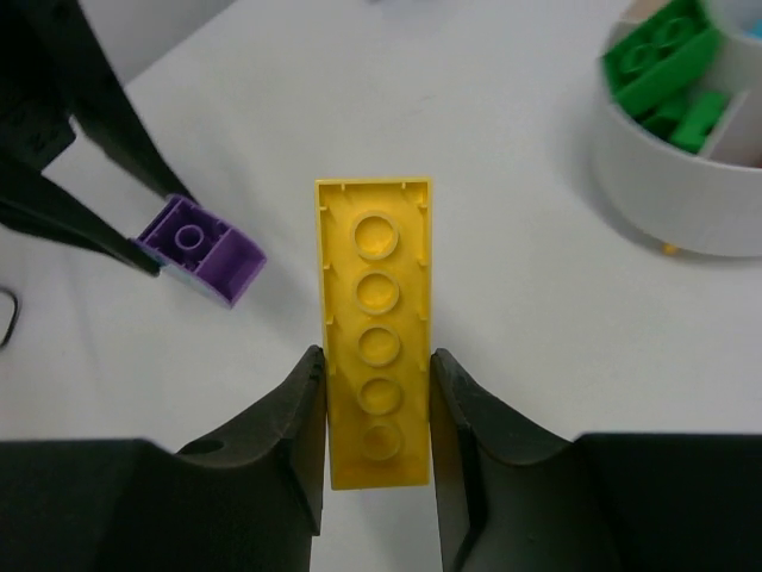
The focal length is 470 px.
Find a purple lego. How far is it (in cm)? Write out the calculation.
Position in the image: (186, 237)
Edge pixels: (156, 217), (251, 280)
Size in the image = sqrt((251 - 156)^2 + (280 - 217)^2) = 114 px
Real size: about 5.7 cm
Depth = focal length * real size / size in the image = 470 * 5.7 / 114 = 23.5 cm
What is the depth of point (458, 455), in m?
0.089
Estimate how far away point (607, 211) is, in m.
0.305
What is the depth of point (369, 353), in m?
0.139
